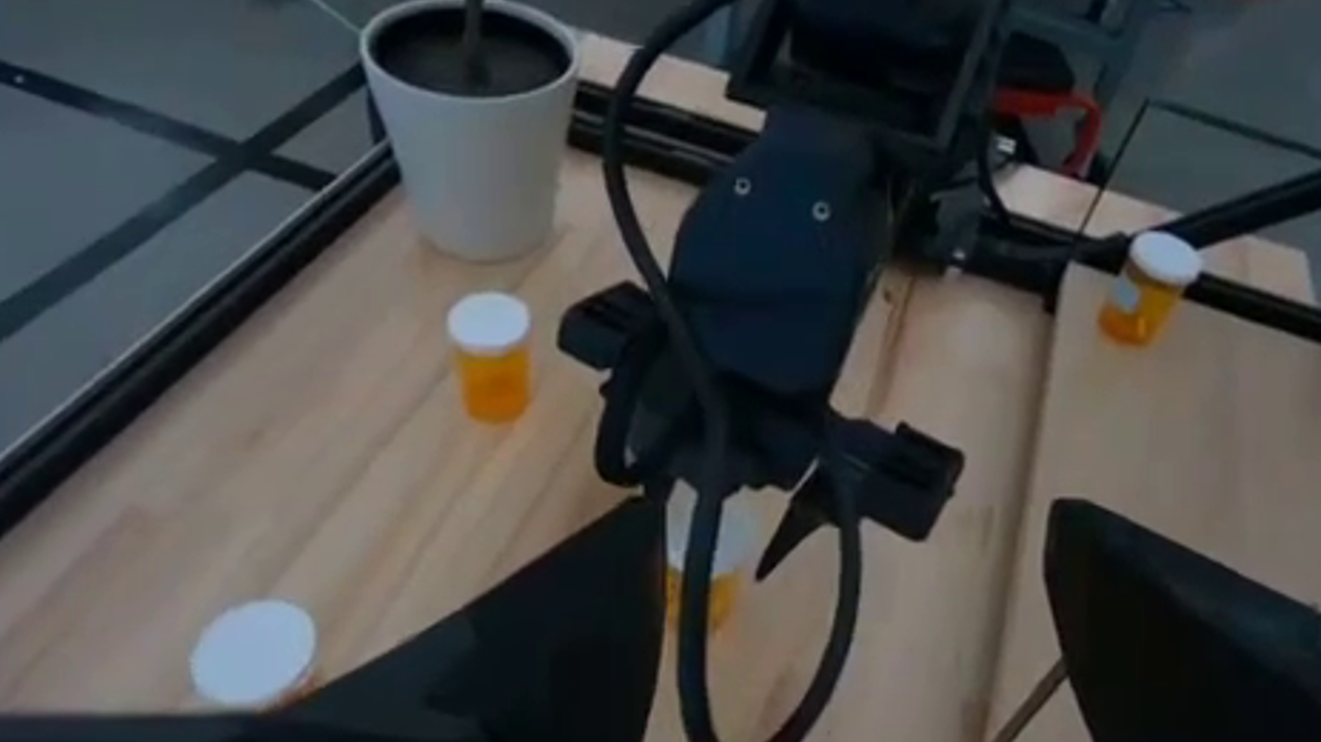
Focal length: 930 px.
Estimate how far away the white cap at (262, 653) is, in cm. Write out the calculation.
Real size ≈ 4.6 cm
Edge pixels: (192, 653), (312, 653)
Size in the image = 312 − 192 = 120 px
Depth = focal length × real size ÷ size in the image = 930 × 4.6 ÷ 120 = 35.6 cm
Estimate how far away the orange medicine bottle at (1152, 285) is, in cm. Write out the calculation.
Real size ≈ 7.5 cm
Edge pixels: (1125, 340), (1176, 238)
Size in the image = √((1176 − 1125)² + (340 − 238)²) = 114 px
Depth = focal length × real size ÷ size in the image = 930 × 7.5 ÷ 114 = 61.2 cm
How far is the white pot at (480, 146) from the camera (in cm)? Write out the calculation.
Real size ≈ 11.2 cm
Edge pixels: (380, 111), (563, 143)
Size in the image = √((563 − 380)² + (143 − 111)²) = 186 px
Depth = focal length × real size ÷ size in the image = 930 × 11.2 ÷ 186 = 56.0 cm
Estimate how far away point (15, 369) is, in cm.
156.3
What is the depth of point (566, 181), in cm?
73.8
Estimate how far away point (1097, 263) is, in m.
0.705
